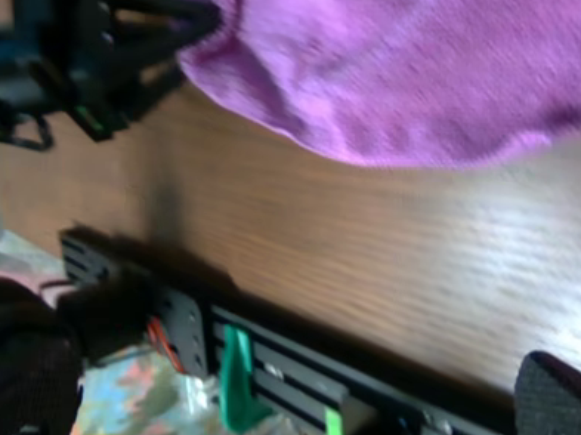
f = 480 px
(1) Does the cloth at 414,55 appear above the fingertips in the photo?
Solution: yes
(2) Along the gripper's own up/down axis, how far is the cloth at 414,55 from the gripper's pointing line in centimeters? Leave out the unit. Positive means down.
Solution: -4.5
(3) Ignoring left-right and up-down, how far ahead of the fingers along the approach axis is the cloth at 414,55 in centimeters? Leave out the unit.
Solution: 14.9
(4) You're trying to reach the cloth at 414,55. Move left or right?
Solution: right
